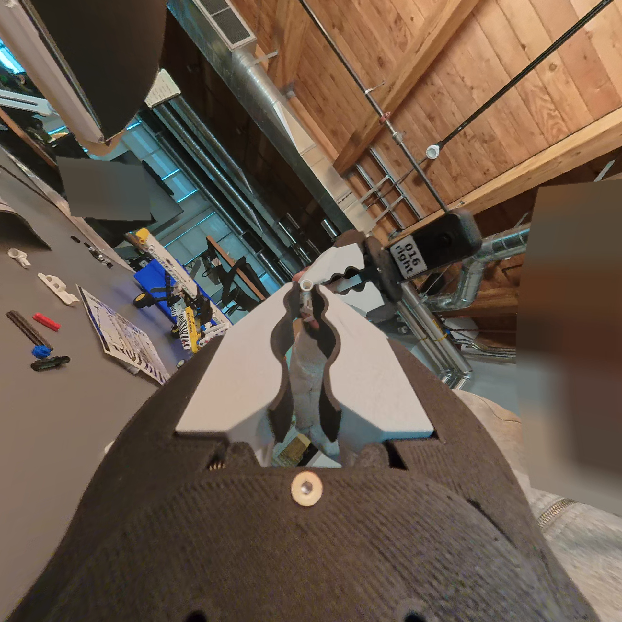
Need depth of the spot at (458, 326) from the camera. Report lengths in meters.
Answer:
About 3.61 meters
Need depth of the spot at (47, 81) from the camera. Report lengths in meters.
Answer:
About 0.31 meters
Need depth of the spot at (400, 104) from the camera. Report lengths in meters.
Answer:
About 2.56 meters
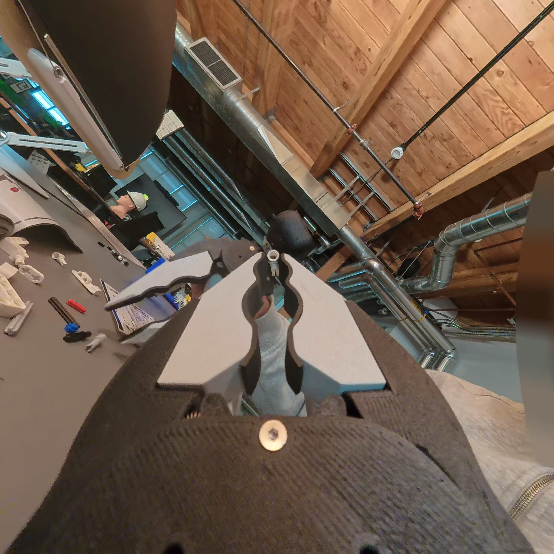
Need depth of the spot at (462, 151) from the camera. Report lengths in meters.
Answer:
About 2.21 meters
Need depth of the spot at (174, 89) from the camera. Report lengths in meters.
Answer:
About 4.50 meters
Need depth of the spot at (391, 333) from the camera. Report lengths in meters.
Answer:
About 3.32 meters
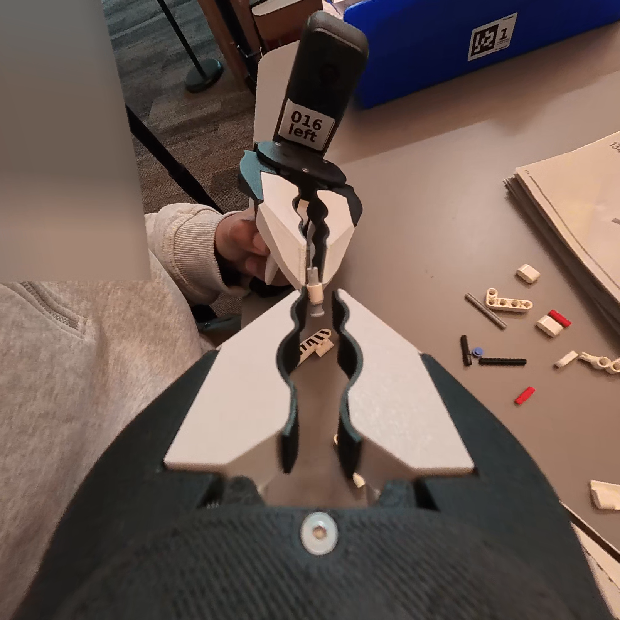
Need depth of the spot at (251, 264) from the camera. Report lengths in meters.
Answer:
About 0.28 meters
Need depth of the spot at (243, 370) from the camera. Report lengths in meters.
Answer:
About 0.09 meters
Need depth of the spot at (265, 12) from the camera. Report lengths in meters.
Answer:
About 0.46 meters
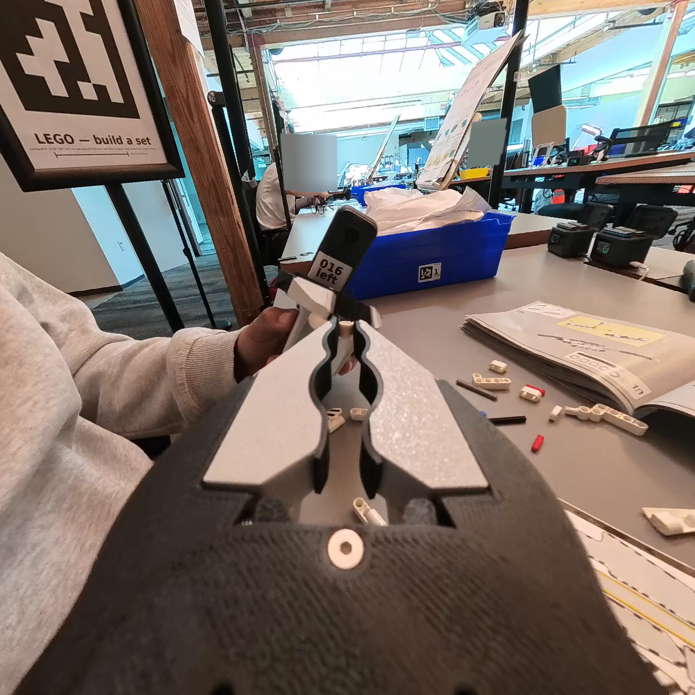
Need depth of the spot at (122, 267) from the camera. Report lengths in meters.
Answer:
About 3.60 meters
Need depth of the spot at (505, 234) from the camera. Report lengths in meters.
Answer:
About 0.49 meters
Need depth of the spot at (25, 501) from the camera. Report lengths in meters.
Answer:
About 0.17 meters
